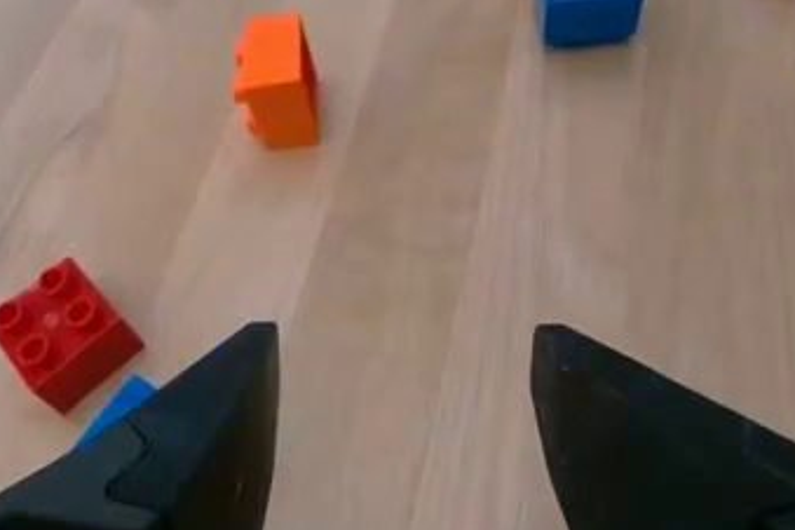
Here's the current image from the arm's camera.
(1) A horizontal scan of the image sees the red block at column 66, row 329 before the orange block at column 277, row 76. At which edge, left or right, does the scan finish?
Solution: right
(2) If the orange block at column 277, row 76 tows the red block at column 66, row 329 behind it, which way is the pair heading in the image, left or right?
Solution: right
